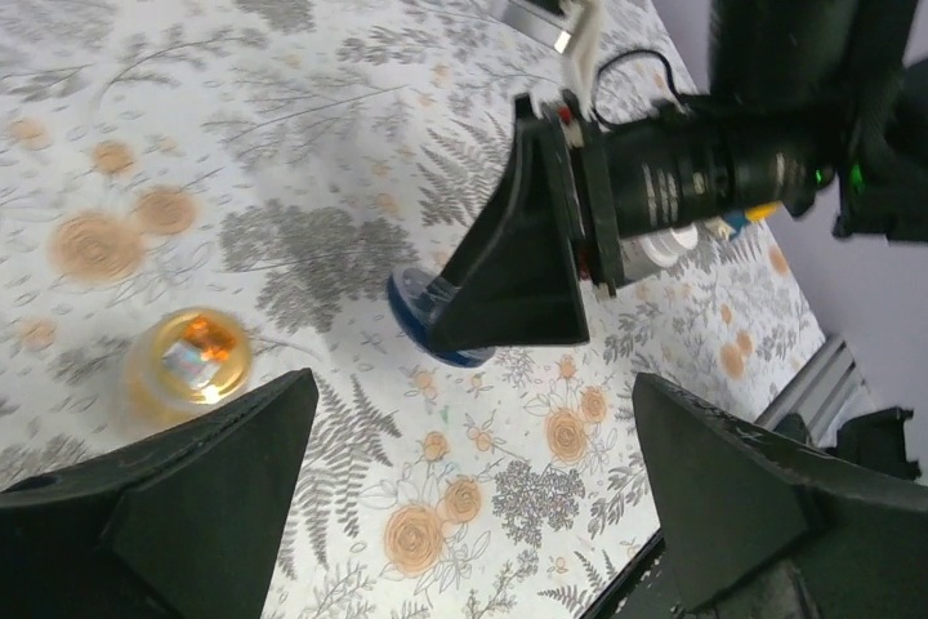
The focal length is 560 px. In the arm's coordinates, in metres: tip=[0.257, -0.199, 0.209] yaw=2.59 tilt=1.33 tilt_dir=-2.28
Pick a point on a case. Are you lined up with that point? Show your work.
Case: pixel (409, 308)
Spot straight below the gripper: (276, 472)
Offset right in the image ≈ 0.036 m
Offset up in the image ≈ 0.076 m
Image right, in the arm's axes = (cos(yaw), sin(yaw)) = (cos(2.59), sin(2.59)) = (-0.852, 0.524)
Image up, in the arm's axes = (-sin(yaw), cos(yaw)) = (-0.524, -0.852)
Move = offset right × image right + offset up × image up = 0.036 × (-0.852, 0.524) + 0.076 × (-0.524, -0.852) = (-0.070, -0.046) m
Target = tip + move = (0.257, -0.199) + (-0.070, -0.046) = (0.187, -0.245) m
Distance to move = √((-0.070)² + (-0.046)²) = 0.084 m
Lined up (within 0.02 m)? 0.084 ≥ 0.02, so no
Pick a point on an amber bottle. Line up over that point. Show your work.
Amber bottle: pixel (188, 369)
Spot straight below the gripper: (276, 472)
Offset right in the image ≈ -0.060 m
Offset up in the image ≈ 0.022 m
Image right, in the arm's axes = (cos(yaw), sin(yaw)) = (cos(2.59), sin(2.59)) = (-0.852, 0.524)
Image up, in the arm's axes = (-sin(yaw), cos(yaw)) = (-0.524, -0.852)
Move = offset right × image right + offset up × image up = -0.060 × (-0.852, 0.524) + 0.022 × (-0.524, -0.852) = (0.040, -0.050) m
Target = tip + move = (0.257, -0.199) + (0.040, -0.050) = (0.297, -0.249) m
Distance to move = √(0.040² + (-0.050)²) = 0.064 m
Lined up before the move (within 0.02 m)? 0.064 ≥ 0.02, so no
